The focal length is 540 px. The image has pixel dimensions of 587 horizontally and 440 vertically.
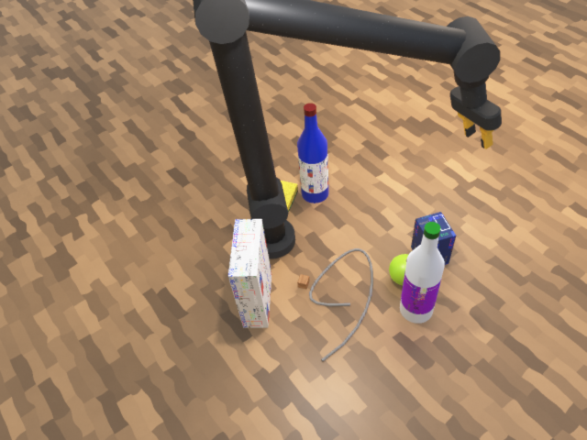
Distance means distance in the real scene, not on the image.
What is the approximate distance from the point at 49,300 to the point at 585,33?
75.18 inches

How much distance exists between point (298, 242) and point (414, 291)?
14.46 inches

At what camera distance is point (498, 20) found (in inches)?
78.09

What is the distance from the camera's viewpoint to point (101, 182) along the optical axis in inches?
62.87

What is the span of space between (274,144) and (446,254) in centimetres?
63.2

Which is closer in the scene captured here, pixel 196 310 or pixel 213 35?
pixel 213 35

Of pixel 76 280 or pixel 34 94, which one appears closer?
pixel 76 280

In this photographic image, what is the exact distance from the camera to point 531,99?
1.695 m

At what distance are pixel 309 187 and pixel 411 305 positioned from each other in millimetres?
430

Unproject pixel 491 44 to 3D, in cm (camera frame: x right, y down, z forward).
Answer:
(36.6, -32.5, 100.8)

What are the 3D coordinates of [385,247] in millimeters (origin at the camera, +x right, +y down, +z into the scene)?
(233, 71, 1376)

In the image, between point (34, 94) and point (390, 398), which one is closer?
point (390, 398)

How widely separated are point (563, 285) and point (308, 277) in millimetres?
596

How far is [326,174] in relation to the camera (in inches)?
56.36

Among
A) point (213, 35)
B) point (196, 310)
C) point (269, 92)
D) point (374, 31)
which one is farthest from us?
point (269, 92)

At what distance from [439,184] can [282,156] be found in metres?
0.458

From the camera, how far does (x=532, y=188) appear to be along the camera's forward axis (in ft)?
4.809

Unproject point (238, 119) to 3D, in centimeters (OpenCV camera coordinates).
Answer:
(-10.8, -19.5, 105.6)

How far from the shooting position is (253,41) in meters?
2.010

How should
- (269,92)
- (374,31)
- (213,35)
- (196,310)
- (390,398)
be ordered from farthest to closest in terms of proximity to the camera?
(269,92)
(196,310)
(390,398)
(374,31)
(213,35)

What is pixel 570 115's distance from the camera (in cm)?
163.5

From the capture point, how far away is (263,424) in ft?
3.660

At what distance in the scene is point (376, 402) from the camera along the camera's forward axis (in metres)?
1.128
